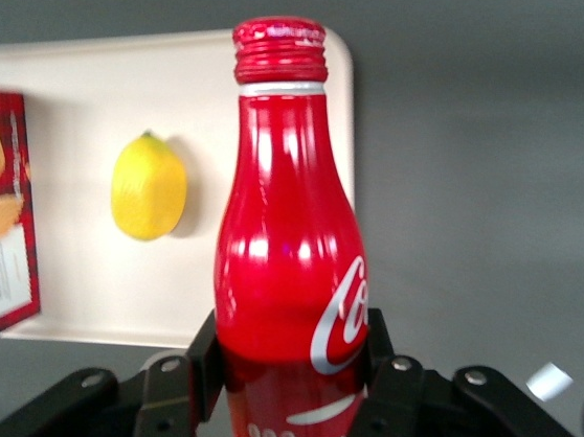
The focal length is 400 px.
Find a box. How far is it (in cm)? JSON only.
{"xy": [3, 210], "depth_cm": 33.2}
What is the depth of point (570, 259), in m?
0.306
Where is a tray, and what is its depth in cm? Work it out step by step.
Position in the image: (104, 295)
Endpoints: (104, 39), (124, 343)
Size in pixels = √((124 - 104)² + (343 - 39)²) = 305 px
Physical size ≈ 27.2 cm
Distance from the camera = focal length · physical size / size in pixels = 400 · 27.2 / 305 = 35.7 cm
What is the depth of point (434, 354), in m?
0.331
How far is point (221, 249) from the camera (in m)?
0.118
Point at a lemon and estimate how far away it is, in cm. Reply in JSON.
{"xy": [150, 186], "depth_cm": 28.9}
